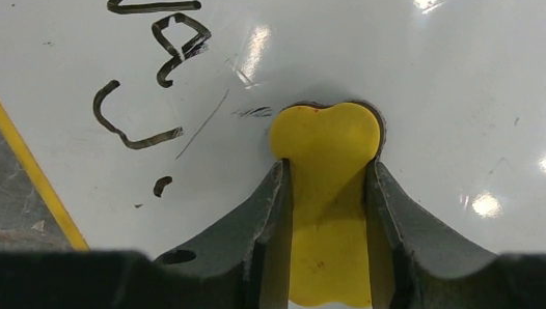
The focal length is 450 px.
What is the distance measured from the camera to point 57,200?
0.187 meters

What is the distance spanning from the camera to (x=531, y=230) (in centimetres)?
15.4

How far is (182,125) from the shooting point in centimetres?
16.9

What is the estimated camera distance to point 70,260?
0.037 m

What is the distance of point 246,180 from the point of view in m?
0.170

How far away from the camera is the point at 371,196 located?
120 mm

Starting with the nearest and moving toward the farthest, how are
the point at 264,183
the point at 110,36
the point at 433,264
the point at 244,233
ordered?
the point at 433,264 → the point at 244,233 → the point at 264,183 → the point at 110,36

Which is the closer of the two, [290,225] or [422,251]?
[422,251]

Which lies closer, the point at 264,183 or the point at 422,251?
the point at 422,251

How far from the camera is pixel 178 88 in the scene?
0.165 metres

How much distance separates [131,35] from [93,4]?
17mm

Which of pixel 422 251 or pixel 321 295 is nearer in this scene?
pixel 422 251

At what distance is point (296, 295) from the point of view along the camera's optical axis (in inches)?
6.09

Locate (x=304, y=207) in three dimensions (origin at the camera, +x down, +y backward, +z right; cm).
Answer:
(1.7, -14.5, 1.1)

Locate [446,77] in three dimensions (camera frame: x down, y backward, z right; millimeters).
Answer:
(-26, -145, 59)

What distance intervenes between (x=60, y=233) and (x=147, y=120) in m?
0.075

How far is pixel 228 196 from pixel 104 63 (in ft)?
0.214

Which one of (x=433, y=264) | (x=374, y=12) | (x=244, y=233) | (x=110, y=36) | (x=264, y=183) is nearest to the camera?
(x=433, y=264)

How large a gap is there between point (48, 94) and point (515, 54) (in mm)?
167

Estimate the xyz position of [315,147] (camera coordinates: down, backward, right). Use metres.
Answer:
(-0.002, -0.140, 0.013)

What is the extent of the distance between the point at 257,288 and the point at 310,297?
89 millimetres

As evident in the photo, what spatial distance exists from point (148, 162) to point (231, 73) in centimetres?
4.7

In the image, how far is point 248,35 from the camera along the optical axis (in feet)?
0.508
